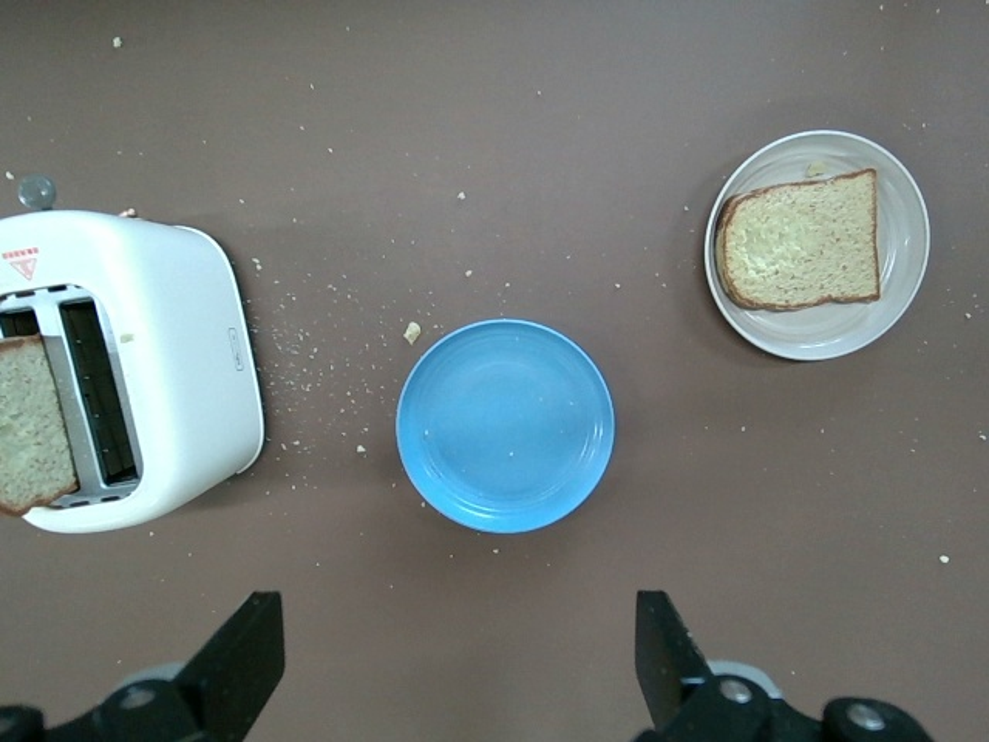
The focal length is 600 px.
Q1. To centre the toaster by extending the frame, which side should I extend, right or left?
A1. left

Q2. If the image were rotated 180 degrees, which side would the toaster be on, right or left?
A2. right

